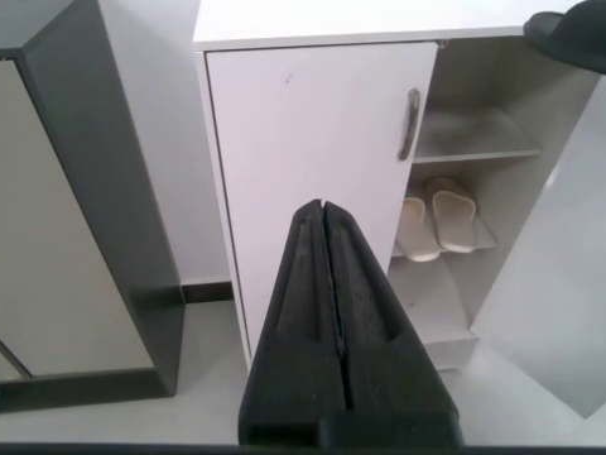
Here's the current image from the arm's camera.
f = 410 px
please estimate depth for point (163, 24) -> 0.634m
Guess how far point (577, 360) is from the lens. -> 0.703m
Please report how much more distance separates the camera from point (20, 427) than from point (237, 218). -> 0.276m
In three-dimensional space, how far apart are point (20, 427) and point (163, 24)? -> 0.852m
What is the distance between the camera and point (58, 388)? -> 0.819m
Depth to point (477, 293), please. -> 0.839m
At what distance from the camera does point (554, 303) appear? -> 0.690m
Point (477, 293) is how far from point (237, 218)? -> 0.542m
